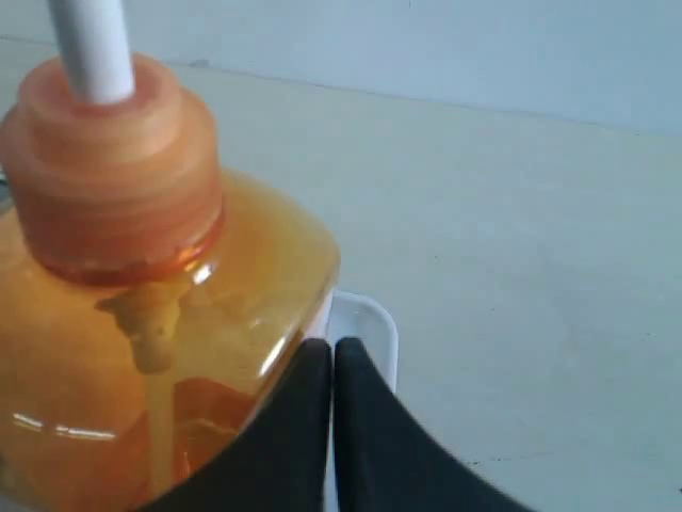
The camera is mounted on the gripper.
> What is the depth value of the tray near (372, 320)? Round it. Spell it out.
thirty-five centimetres
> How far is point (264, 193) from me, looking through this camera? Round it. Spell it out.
forty-three centimetres
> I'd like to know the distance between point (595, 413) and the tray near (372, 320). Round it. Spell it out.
fifteen centimetres
